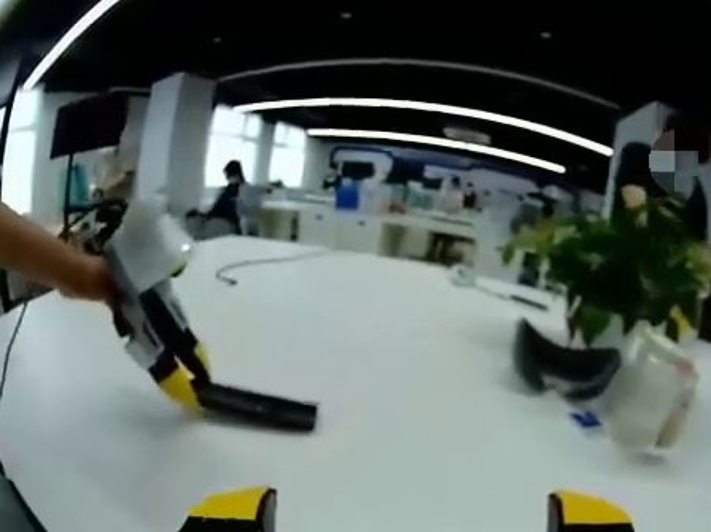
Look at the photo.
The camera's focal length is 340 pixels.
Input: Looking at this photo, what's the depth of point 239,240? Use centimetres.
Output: Approximately 130.3 cm
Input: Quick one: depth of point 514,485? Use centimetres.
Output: Approximately 24.4 cm
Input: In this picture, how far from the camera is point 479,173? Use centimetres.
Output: Approximately 500.0 cm
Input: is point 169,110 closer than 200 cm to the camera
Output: No
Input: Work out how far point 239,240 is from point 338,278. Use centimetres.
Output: Approximately 61.3 cm
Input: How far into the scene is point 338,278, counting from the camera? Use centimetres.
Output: Approximately 88.1 cm
